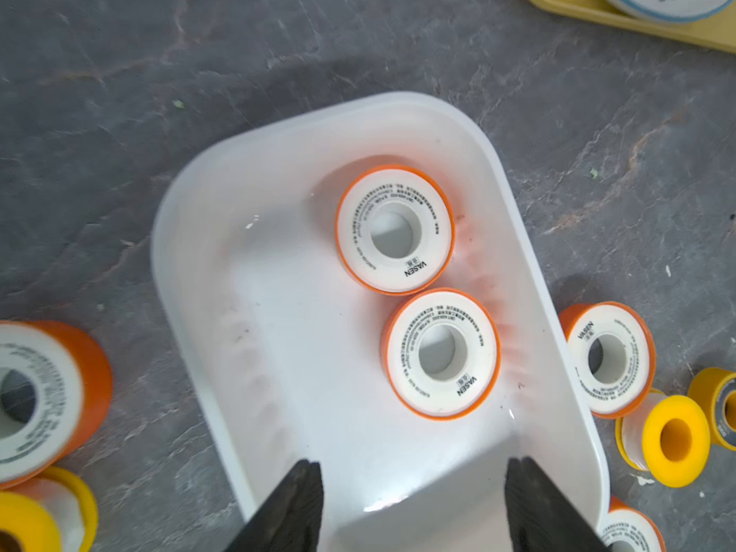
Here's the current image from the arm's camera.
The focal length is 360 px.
- From the camera, how far is the spot at pixel (319, 493)? Reply in plain English.
- About 95 mm from the camera.
- What's farther from the viewpoint: the spot at pixel (173, 213) or the spot at pixel (502, 405)? Reply in plain English.
- That's the spot at pixel (502, 405).
- Which has the larger depth value, the spot at pixel (226, 418) or the spot at pixel (614, 297)? Reply in plain English.
- The spot at pixel (614, 297) is farther.
- camera to the spot at pixel (77, 519) distance pls
Reply in plain English.
- It's about 199 mm away.
